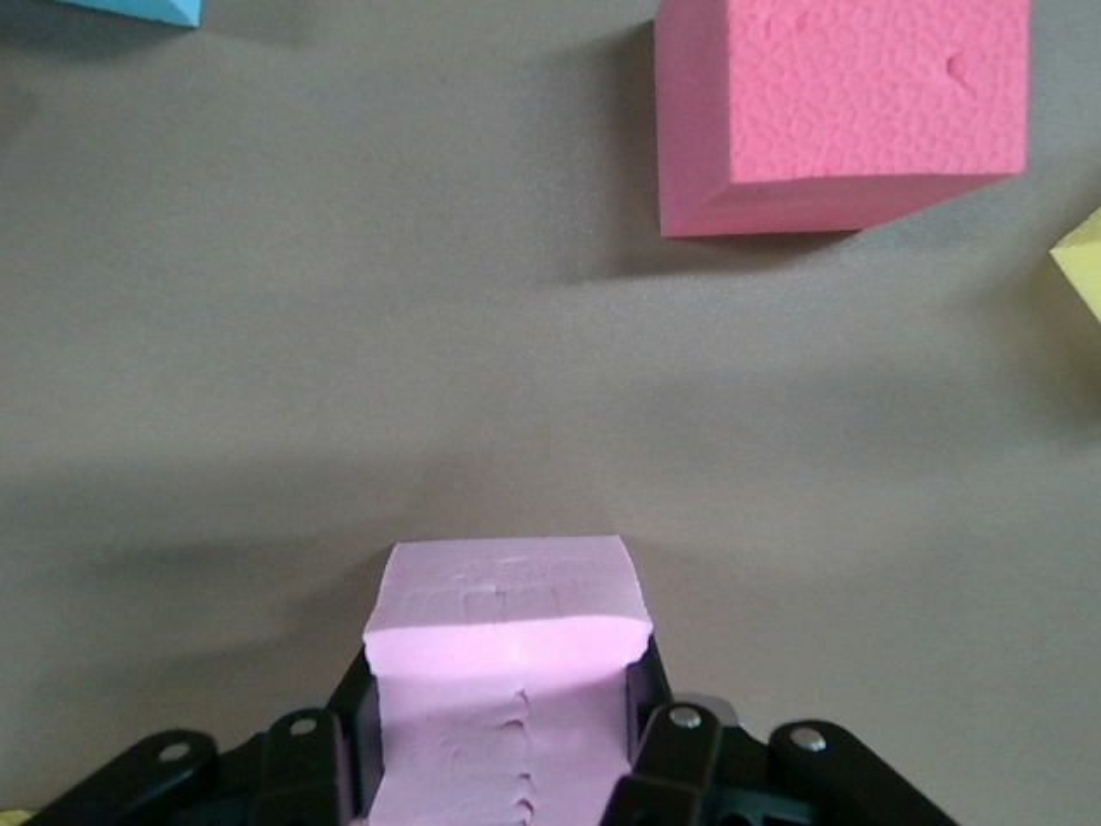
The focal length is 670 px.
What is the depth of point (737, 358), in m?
0.189
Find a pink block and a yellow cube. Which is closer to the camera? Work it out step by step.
Pink block: at (503, 644), depth ~ 13.4 cm
Yellow cube: at (1076, 253), depth ~ 18.6 cm
Depths: 13.4 < 18.6
Answer: pink block
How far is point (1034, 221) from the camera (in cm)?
19.1
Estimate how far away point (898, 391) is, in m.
0.194
